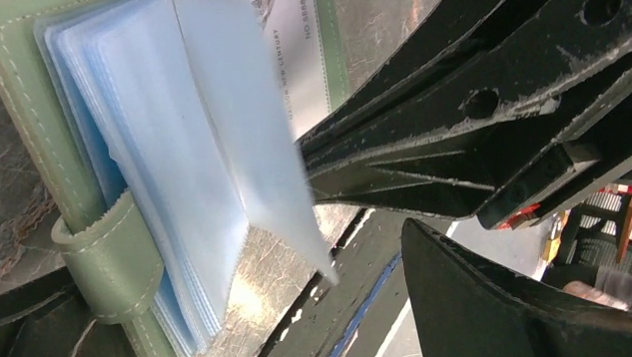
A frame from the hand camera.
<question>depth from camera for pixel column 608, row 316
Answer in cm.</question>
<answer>Pixel column 608, row 316 appears at a camera distance of 7.4 centimeters.</answer>
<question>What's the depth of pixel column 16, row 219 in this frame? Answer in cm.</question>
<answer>Seen from the camera, pixel column 16, row 219 lies at a depth of 12.0 centimeters.</answer>
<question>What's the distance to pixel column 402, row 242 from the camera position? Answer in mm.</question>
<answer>From where the picture was taken, pixel column 402, row 242 is about 149 millimeters away.</answer>
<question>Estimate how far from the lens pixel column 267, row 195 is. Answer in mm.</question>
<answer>From where the picture was taken, pixel column 267, row 195 is about 132 millimeters away.</answer>
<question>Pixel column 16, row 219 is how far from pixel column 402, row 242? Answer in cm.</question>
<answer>Measured point to point, pixel column 402, row 242 and pixel column 16, row 219 are 12.1 centimeters apart.</answer>
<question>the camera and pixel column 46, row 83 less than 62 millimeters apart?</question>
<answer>No.</answer>
